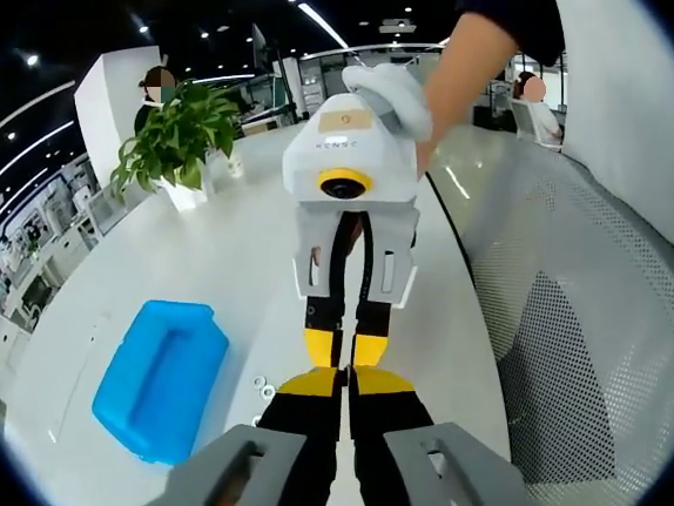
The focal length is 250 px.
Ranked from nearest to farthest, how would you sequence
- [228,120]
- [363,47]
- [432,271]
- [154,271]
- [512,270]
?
[512,270]
[432,271]
[154,271]
[228,120]
[363,47]

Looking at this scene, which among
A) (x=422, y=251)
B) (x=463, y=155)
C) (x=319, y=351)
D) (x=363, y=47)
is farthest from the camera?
(x=363, y=47)

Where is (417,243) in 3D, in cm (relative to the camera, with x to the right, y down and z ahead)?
(10.7, -1.3, 31.7)

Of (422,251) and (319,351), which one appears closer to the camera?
(319,351)

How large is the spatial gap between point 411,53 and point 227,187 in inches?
236.41

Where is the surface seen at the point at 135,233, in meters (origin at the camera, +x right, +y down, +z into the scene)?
(-0.631, -0.064, 0.585)

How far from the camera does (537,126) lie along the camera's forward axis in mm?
1187

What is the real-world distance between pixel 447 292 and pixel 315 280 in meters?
0.16

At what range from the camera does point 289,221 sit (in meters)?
0.43

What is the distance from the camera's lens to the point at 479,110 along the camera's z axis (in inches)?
148.13

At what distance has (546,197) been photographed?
0.17 metres

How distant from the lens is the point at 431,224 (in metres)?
0.34

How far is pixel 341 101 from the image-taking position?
10.8 cm

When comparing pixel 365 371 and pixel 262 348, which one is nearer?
pixel 365 371

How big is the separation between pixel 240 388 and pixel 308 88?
6.29 metres

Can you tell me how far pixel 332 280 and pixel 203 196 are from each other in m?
0.60

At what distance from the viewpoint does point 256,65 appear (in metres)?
1.22

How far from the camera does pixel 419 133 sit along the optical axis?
112 mm

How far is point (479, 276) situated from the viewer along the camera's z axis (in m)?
0.26

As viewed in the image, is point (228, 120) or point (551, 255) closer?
point (551, 255)

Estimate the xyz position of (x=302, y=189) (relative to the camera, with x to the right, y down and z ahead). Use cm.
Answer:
(-1.9, -3.4, 12.8)

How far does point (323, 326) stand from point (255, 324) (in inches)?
5.25

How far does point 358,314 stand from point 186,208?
0.65 metres
